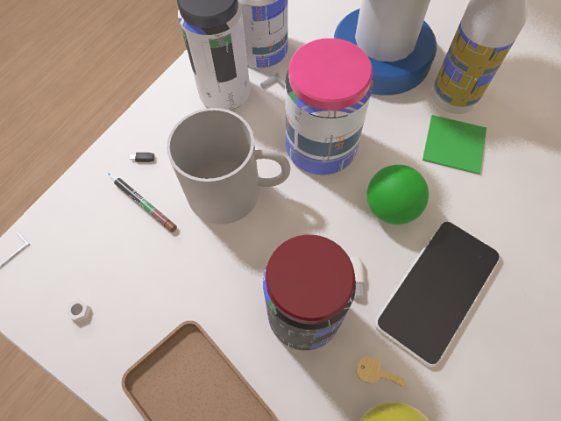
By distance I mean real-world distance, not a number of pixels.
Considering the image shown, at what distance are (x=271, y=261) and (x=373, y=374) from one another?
0.180 m

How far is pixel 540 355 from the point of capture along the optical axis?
46.1 cm

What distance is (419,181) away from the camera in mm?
478

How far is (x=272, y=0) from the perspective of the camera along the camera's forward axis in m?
0.532

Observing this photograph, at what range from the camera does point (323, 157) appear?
1.680ft

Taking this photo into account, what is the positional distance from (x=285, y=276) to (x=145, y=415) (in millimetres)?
206

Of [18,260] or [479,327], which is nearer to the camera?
[479,327]

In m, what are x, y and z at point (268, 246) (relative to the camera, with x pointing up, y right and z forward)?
(-0.041, -0.013, 0.515)

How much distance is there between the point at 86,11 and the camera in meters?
1.821

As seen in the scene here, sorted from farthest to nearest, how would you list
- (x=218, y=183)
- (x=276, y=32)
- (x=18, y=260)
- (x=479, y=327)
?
(x=276, y=32) → (x=18, y=260) → (x=479, y=327) → (x=218, y=183)

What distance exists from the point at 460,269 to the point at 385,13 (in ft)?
0.986

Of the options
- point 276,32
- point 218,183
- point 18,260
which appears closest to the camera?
point 218,183

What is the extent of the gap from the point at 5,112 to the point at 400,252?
160.9cm

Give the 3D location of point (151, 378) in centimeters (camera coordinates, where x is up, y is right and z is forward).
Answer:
(-16.7, -12.9, 45.4)

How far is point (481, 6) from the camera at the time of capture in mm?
467

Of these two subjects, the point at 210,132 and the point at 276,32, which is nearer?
the point at 210,132

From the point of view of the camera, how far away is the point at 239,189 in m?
0.470

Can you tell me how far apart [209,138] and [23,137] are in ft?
4.377

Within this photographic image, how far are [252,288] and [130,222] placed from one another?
164mm

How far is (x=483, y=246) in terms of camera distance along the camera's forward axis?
503 millimetres

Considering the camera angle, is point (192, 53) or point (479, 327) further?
point (192, 53)

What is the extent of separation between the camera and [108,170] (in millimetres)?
561

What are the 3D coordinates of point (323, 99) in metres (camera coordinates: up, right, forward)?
(0.105, 0.040, 0.431)
